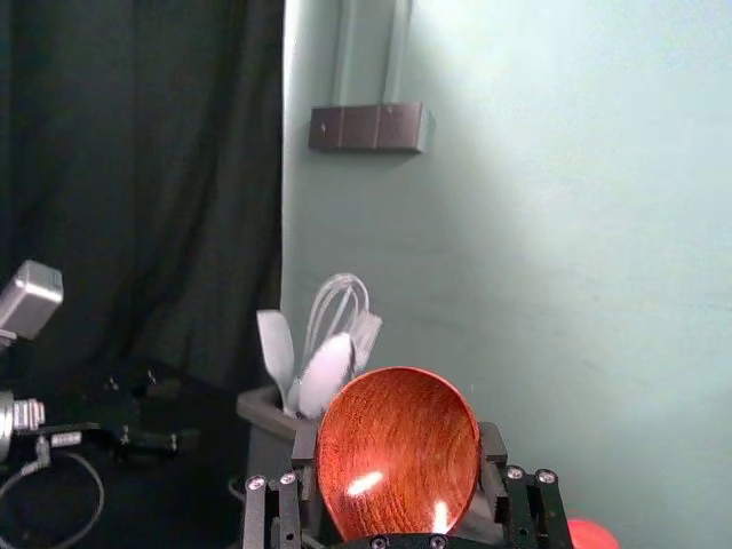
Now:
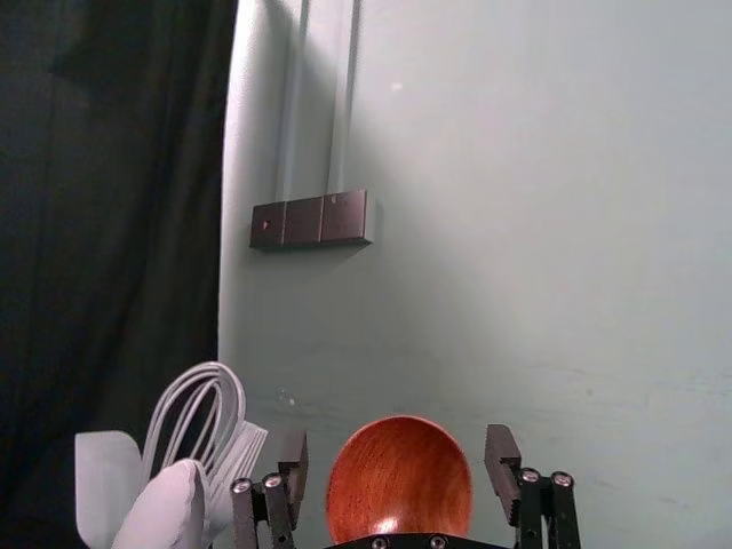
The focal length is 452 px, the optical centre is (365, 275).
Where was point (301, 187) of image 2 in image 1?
[357, 92]
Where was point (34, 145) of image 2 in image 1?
[124, 49]
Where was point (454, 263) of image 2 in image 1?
[496, 179]
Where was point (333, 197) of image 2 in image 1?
[389, 107]
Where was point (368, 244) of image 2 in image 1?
[419, 153]
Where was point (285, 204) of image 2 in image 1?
[342, 109]
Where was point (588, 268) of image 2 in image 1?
[614, 194]
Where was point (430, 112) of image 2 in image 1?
[490, 26]
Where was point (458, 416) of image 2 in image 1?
[484, 308]
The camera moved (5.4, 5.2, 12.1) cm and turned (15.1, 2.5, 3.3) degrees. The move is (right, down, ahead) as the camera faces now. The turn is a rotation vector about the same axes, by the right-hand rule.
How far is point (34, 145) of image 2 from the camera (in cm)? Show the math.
In image 1: (124, 49)
Lens distortion: small
Corrected for the turn = (124, 49) rotated by (-15.1, -2.5, -3.3) degrees = (111, 193)
Parallax in x = 111 - 34 = 77 px
Pixels from centre = 111 - 365 = -254 px
Depth = (focal length · move right - pixels from centre · move ahead) / parallax = (452 · 5.4 - (-254) · 12.1) / 77 = (2440.8 - (-3073.4)) / 77 = 5514.2 / 77 = 71.6 cm
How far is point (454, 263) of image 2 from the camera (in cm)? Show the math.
In image 1: (496, 179)
Lens distortion: small
Corrected for the turn = (496, 179) rotated by (-15.1, -2.5, -3.3) degrees = (470, 293)
Parallax in y = 293 - 263 = 30 px
Pixels from centre = 293 - 275 = 18 px
Depth = (focal length · move down - pixels from centre · move ahead) / parallax = (452 · 5.2 - 18 · 12.1) / 30 = (2350.4 - 217.8) / 30 = 2132.6 / 30 = 71.1 cm
